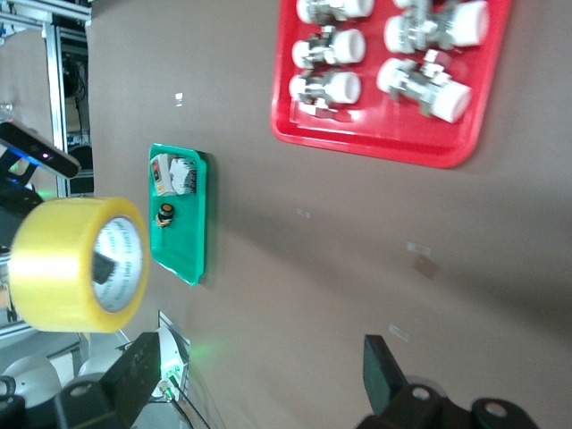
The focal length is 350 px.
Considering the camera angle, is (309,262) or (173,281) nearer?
(309,262)

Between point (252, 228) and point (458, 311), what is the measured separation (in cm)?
40.9

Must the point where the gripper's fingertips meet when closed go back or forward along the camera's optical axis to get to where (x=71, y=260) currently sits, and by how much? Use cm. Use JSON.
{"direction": "forward", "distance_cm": 7.4}

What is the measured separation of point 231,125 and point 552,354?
24.78 inches

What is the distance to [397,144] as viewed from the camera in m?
0.456

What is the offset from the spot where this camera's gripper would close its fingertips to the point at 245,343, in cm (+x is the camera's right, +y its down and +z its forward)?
(-8.6, 22.8, 61.4)

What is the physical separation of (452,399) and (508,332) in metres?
0.129

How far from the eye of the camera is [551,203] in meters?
0.356

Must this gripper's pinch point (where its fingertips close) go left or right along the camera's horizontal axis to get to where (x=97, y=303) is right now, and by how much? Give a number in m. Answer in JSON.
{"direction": "left", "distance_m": 0.132}

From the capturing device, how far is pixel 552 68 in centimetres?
34.2

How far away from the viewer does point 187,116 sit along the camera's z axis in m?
0.836

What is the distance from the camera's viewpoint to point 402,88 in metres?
0.406

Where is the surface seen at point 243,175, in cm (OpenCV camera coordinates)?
(-9.1, -8.2, 70.8)

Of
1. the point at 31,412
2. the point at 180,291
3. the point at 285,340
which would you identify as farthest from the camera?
the point at 180,291

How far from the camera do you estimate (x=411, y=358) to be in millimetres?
491

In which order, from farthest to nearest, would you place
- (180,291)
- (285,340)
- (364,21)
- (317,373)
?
1. (180,291)
2. (285,340)
3. (317,373)
4. (364,21)

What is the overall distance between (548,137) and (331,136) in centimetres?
27.2

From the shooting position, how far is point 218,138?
0.756m

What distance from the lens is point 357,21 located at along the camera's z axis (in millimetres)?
479

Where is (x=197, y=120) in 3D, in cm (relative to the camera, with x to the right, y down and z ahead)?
(-21.4, -22.4, 80.9)

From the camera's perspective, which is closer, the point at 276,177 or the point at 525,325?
the point at 525,325

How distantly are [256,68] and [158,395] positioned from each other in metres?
0.892

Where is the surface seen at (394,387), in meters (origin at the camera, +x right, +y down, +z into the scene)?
(0.035, 0.056, 0.113)

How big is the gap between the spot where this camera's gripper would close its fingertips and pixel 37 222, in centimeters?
19.9

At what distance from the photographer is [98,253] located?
0.942 feet

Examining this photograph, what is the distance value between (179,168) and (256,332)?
0.417m

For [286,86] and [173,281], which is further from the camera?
[173,281]
